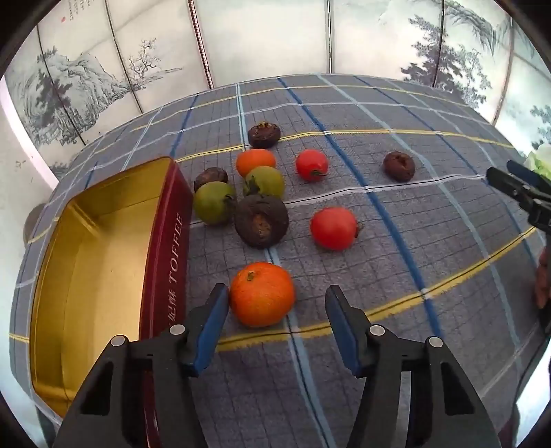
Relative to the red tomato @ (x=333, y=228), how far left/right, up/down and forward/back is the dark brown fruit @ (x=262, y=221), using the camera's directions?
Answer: Left by 48 mm / up by 5 mm / forward by 8 mm
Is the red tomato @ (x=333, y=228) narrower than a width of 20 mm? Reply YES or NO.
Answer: NO
